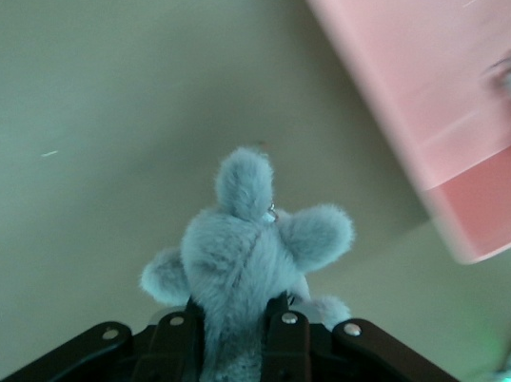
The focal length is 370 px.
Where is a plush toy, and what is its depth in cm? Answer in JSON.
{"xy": [245, 253], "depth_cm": 13.5}
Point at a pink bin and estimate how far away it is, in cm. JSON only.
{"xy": [421, 6], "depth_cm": 31.2}
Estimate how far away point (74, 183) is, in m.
0.367
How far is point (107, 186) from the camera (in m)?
0.371
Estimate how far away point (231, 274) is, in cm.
13.0
